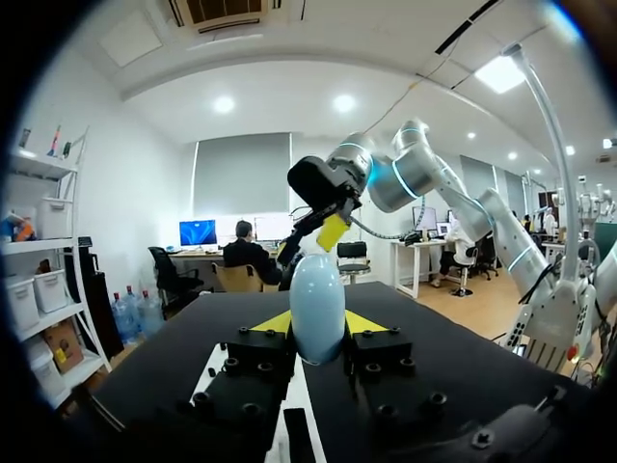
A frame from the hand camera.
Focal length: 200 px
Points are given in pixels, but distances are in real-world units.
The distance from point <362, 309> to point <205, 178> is 10.2 feet.
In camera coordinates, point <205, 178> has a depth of 9.0 feet.
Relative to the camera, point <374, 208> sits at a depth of 9.7 feet.
